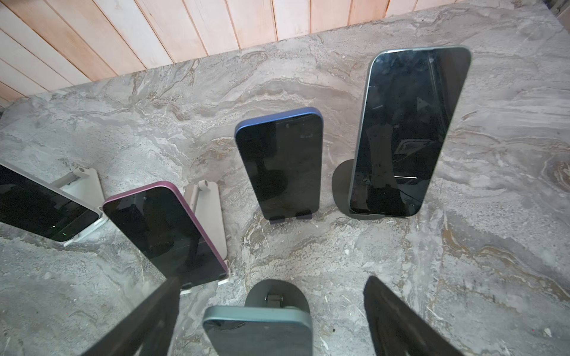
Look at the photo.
how far ahead along the gripper direction is the teal-edged black phone at (244, 330)
Report lengths in cm. A rough figure will do. Format: JSON
=> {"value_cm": 1}
remaining TCP advance to the blue phone at (278, 140)? Report lengths in cm. A rough figure will do. Format: JSON
=> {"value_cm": 10}
Give me the fingertip distance to the round grey phone stand at (274, 293). Report lengths in cm. A rough figure will do. Format: JSON
=> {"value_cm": 18}
is the teal-edged black phone at (244, 330) on the gripper's right side
Format: JSON
=> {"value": false}
How much do I need to move up or down, in my own frame, to center the gripper on the blue phone at (278, 140)? Report lengths in cm. A rough figure will do. Format: JSON Positive means down.
=> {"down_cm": -4}
